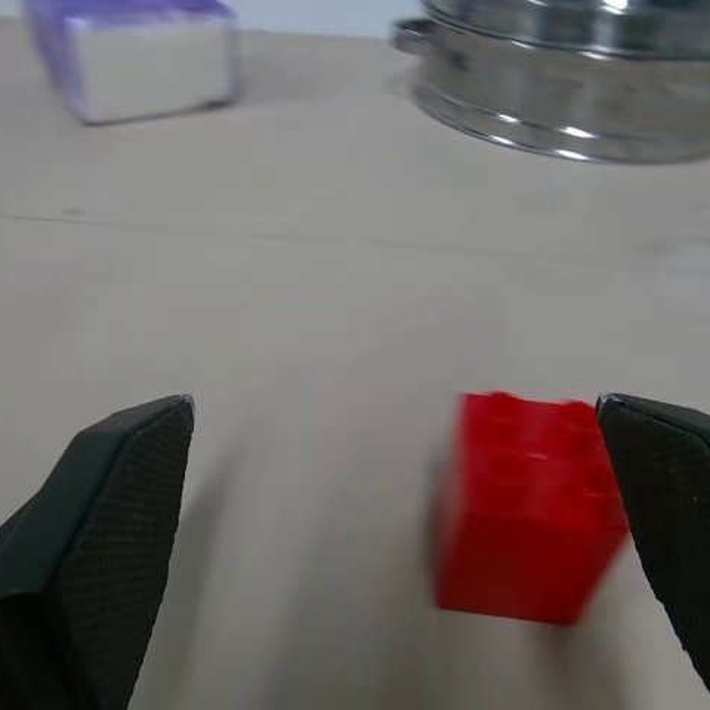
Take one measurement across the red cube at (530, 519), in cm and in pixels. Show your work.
Physical size: about 4.3 cm
Edge pixels: (518, 618), (545, 402)
Apparent size = sqrt((545 - 518)^2 + (618 - 402)^2) = 218 px
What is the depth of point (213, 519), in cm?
13.3
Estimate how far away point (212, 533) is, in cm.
13.0
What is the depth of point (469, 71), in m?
0.34
